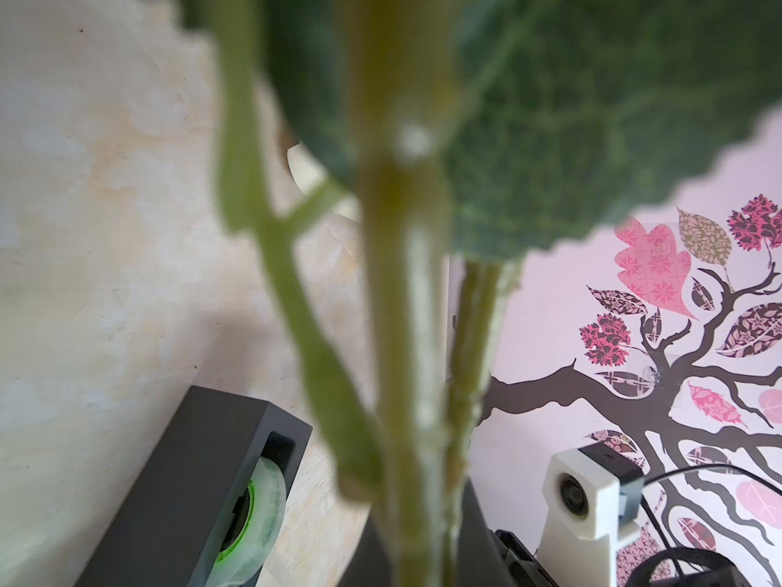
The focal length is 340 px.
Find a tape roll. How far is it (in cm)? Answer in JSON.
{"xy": [249, 543], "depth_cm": 15.0}
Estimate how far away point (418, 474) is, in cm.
7.1
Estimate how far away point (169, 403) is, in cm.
18.0
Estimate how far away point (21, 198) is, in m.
0.128
